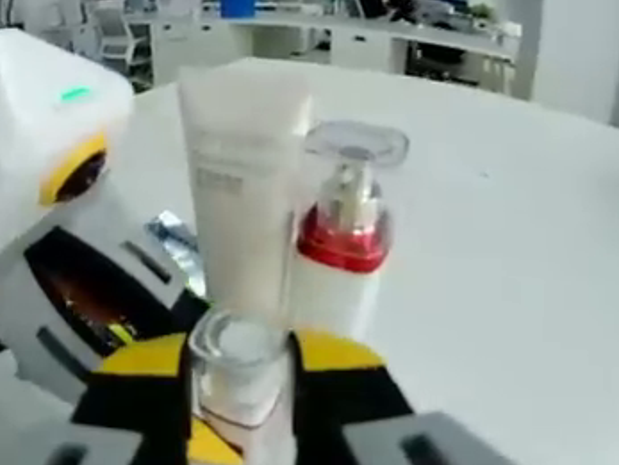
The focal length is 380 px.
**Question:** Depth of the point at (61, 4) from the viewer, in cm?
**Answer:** I'd say 286.5 centimetres.

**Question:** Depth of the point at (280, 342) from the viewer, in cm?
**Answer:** Close to 11.6 centimetres.

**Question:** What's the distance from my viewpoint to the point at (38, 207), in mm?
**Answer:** About 84 millimetres from the camera.

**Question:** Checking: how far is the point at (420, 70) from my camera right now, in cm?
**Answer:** It's 315.2 centimetres away.

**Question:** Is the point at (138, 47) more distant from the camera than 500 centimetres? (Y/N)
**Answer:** N

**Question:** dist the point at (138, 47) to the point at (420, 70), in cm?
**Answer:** Around 264.6 centimetres.

